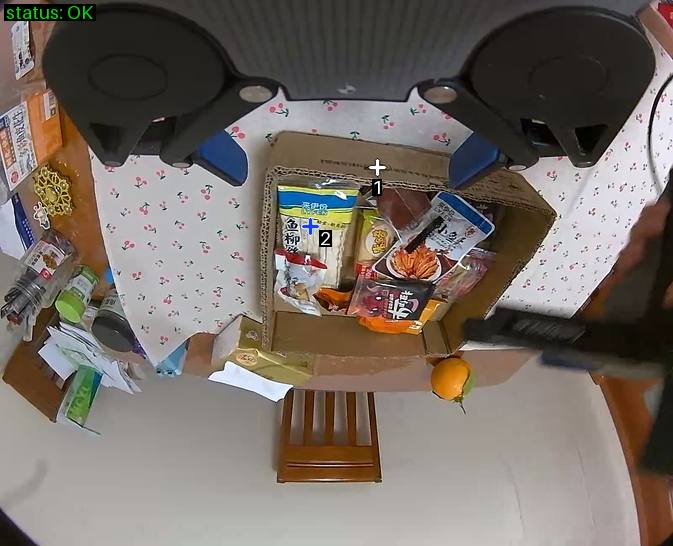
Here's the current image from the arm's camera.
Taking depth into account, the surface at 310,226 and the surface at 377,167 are 9.2 cm apart.
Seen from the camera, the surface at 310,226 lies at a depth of 28.6 cm.
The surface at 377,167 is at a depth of 22.4 cm.
